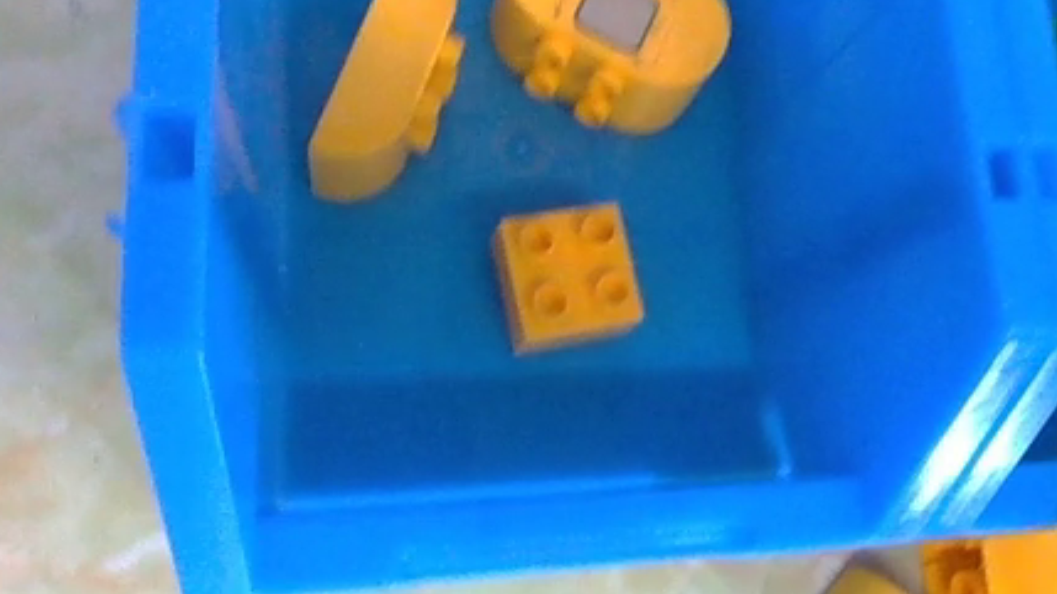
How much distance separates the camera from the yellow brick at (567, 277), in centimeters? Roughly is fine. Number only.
25
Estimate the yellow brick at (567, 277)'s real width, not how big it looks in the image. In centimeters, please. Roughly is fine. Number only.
3
